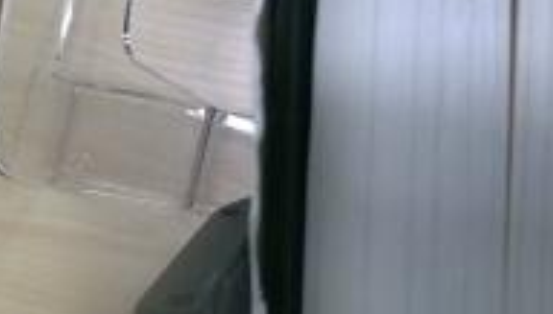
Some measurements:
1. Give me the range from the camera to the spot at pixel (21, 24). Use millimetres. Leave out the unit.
334
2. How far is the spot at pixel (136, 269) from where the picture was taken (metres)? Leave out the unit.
0.298
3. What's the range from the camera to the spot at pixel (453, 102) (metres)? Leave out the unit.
0.067
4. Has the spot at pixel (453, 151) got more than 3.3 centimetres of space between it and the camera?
yes
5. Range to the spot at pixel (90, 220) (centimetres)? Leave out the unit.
30.9
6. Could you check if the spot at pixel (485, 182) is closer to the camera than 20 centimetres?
yes
